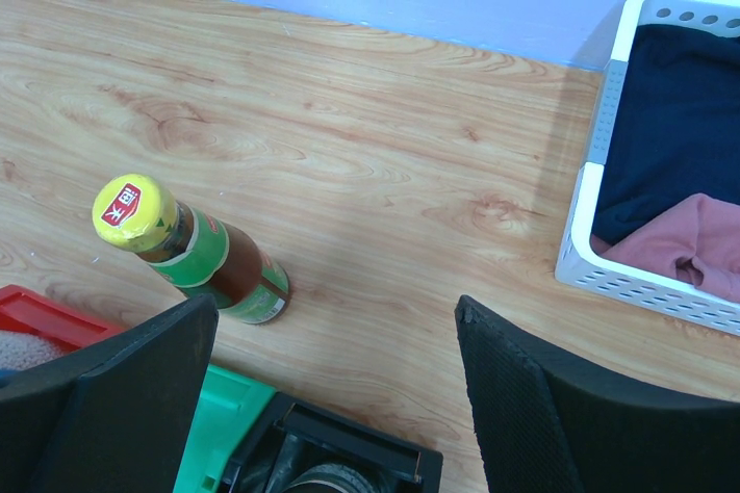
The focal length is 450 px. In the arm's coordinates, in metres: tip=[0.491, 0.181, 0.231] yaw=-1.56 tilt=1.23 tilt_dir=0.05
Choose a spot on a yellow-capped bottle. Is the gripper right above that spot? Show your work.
Yellow-capped bottle: at (204, 255)
Where the gripper would land: (370, 367)
Error right in the image ≈ -0.074 m
Error up in the image ≈ 0.041 m
Image right, in the arm's axes = (cos(yaw), sin(yaw)) = (cos(-1.56), sin(-1.56)) = (0.011, -1.000)
Image up, in the arm's axes = (-sin(yaw), cos(yaw)) = (1.000, 0.011)
Move = error right · image right + error up · image up = -0.074 · (0.011, -1.000) + 0.041 · (1.000, 0.011) = (0.040, 0.074) m
New position = tip + move = (0.491, 0.181) + (0.040, 0.074) = (0.531, 0.255) m
Length of the move = √(0.040² + 0.074²) = 0.084 m
Lined up (within 0.02 m)? 0.084 ≥ 0.02, so no
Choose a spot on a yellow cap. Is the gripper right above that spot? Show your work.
Yellow cap: at (133, 207)
Where the gripper would land: (370, 367)
Error right in the image ≈ -0.086 m
Error up in the image ≈ 0.046 m
Image right, in the arm's axes = (cos(yaw), sin(yaw)) = (cos(-1.56), sin(-1.56)) = (0.011, -1.000)
Image up, in the arm's axes = (-sin(yaw), cos(yaw)) = (1.000, 0.011)
Move = error right · image right + error up · image up = -0.086 · (0.011, -1.000) + 0.046 · (1.000, 0.011) = (0.045, 0.087) m
New position = tip + move = (0.491, 0.181) + (0.045, 0.087) = (0.536, 0.268) m
Length of the move = √(0.045² + 0.087²) = 0.098 m
Lined up (within 0.02 m)? 0.098 ≥ 0.02, so no
